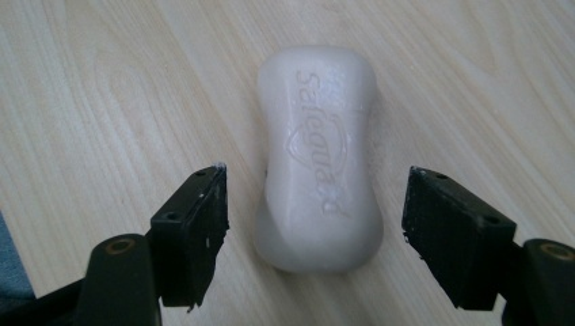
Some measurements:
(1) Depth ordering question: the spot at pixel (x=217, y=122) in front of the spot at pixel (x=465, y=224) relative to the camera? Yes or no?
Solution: No
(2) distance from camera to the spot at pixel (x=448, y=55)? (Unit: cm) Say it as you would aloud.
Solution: Fifteen centimetres
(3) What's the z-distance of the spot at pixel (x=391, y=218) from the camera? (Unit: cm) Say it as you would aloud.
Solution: Fourteen centimetres
